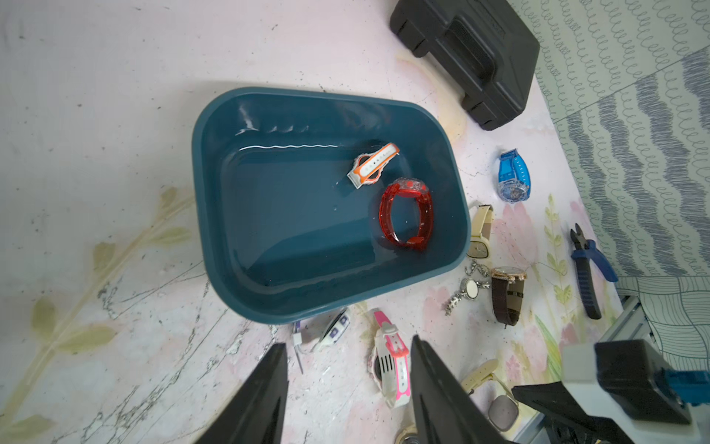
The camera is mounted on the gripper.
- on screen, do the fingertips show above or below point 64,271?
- In the camera image, the fingertips are below point 64,271.
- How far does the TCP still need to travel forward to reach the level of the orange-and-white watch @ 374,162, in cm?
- About 19.1 cm.
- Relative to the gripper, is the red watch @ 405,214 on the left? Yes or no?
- no
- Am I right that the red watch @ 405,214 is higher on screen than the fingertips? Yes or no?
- Yes.
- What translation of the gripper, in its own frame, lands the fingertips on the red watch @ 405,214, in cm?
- Move the gripper 6.8 cm to the right, 4.7 cm down and 21.0 cm forward.
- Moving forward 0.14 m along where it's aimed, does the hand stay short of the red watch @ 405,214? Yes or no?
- yes
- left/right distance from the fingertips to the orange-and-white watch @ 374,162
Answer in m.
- Maybe 0.026 m to the right.
